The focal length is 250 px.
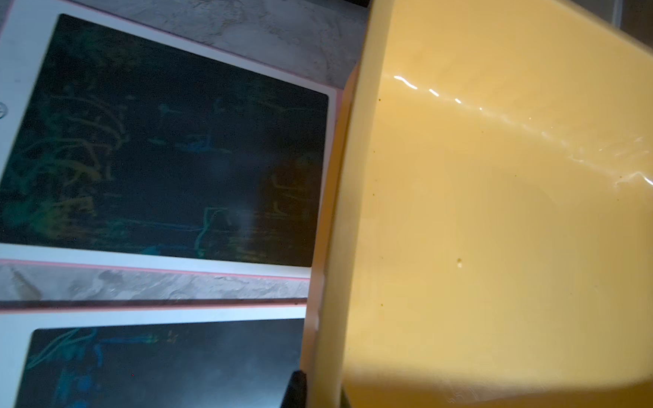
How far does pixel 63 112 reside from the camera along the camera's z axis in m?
0.163

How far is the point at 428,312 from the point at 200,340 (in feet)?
0.561

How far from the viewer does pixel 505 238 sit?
17.4 centimetres

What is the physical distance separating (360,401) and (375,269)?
0.209ft

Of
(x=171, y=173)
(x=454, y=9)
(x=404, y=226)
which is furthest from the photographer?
(x=171, y=173)

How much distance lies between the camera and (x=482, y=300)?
0.166 meters

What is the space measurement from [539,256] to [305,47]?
243 millimetres

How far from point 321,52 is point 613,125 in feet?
0.747

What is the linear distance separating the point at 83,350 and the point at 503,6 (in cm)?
31.0

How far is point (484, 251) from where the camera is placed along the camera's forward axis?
16.8 cm

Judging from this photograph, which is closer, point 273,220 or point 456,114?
point 456,114

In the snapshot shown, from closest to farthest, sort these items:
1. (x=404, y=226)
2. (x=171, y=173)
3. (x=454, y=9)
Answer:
(x=454, y=9) → (x=404, y=226) → (x=171, y=173)

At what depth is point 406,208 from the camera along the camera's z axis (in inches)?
6.03

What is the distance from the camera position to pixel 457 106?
0.168m

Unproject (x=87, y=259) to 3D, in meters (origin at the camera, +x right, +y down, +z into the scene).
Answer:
(-0.166, 0.035, 0.171)

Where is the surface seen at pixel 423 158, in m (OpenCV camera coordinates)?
(0.061, -0.027, 0.158)

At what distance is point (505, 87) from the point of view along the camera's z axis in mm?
157

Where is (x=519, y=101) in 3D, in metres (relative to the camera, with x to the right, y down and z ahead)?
(0.128, -0.064, 0.166)

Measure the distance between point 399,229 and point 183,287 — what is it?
0.165 meters

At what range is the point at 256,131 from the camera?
208mm

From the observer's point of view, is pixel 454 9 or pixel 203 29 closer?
pixel 454 9

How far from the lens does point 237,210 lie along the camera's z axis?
20.4cm
